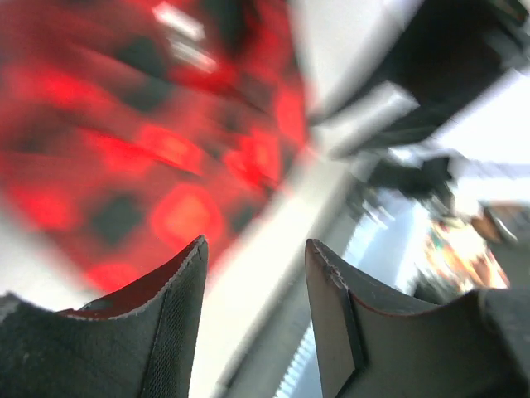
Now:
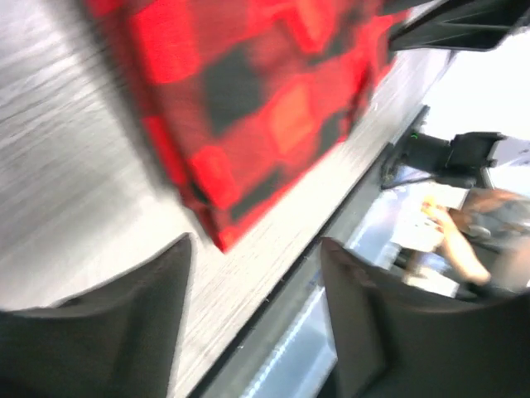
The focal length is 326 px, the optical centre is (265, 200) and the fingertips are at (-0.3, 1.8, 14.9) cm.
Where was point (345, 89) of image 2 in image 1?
[241, 181]
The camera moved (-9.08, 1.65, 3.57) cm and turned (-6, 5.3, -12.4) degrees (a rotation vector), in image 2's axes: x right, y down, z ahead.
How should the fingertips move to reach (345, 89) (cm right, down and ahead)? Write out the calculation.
Same point in image 1: (241, 181)
Lens distortion: small
With the camera's turn undone = (241, 181) rotated by (6, -5.3, 12.4) degrees = (219, 138)
Shift in x = 219 − 345 = -126 px
Pixels from centre = 219 − 265 = -46 px
Depth = (focal length × move right − pixels from centre × move ahead) ÷ shift = (326 × (-9.08) − (-46) × 3.57) ÷ (-126) = (-2960.08 − (-164.22)) ÷ (-126) = -2795.86 ÷ (-126) = 22.2 cm
Right of the camera = (x − centre x) × depth ÷ focal length = (345 − 265) × 22.2 ÷ 326 = 5.4 cm
Down from the camera = (y − centre y) × depth ÷ focal length = (89 − 200) × 22.2 ÷ 326 = -7.6 cm
From the fingertips = (right, down, depth) − fingertips = (5.4, -7.6, 22.2) − (-0.3, 1.8, 14.9) = (5.7, -9.4, 7.3) cm
Between the fingers? no
